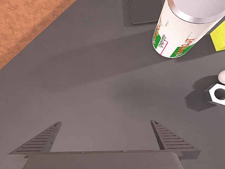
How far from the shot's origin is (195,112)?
0.220m

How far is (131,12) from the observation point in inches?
10.45

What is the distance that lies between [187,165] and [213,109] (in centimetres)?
11.0

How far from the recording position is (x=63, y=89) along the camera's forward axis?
0.264m

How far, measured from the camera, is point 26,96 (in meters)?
0.273

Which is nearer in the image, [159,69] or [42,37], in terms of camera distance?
[159,69]

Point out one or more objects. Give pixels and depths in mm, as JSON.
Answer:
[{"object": "can", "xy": [185, 24], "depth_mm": 149}, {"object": "nut", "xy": [211, 96], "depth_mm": 206}]

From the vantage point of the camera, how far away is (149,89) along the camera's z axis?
0.238 meters

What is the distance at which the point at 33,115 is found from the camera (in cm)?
26.2

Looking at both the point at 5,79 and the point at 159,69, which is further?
the point at 5,79

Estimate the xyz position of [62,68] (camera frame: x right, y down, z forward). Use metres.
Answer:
(-0.113, -0.037, 0.273)

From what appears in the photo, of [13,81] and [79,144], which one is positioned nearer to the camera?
[79,144]

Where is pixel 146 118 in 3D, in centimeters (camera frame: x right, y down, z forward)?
(6.4, 6.4, 23.0)

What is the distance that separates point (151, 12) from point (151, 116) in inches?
8.53

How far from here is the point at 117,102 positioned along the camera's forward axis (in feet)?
0.796

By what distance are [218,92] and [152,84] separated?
0.117 m

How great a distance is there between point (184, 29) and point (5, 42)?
1.891 ft

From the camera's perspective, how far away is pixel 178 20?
14.9cm
